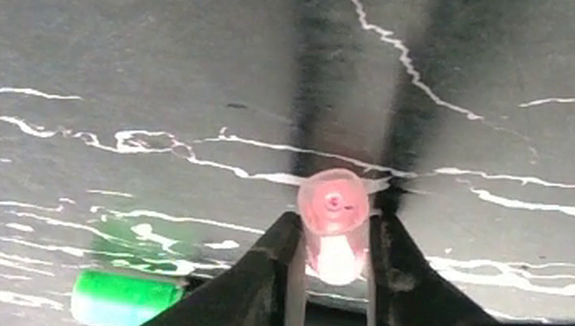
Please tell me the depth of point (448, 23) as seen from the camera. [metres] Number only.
0.082
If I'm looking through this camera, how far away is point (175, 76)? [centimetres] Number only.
11.0
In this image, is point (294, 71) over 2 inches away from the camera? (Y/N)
Y
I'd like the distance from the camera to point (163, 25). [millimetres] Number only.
97
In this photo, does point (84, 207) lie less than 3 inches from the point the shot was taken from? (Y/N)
N
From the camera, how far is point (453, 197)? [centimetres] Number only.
13.0
